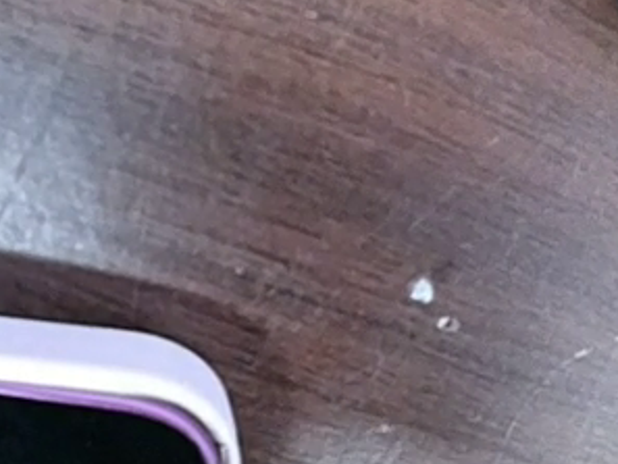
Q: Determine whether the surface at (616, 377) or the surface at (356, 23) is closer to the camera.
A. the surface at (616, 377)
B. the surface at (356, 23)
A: B.
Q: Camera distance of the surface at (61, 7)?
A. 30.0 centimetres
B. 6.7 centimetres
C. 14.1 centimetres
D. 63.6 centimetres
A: B.
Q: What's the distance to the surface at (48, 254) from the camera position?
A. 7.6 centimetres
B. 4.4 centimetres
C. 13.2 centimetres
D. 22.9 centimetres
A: A.
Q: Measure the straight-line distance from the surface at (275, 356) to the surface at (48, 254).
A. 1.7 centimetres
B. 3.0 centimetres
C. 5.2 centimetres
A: B.
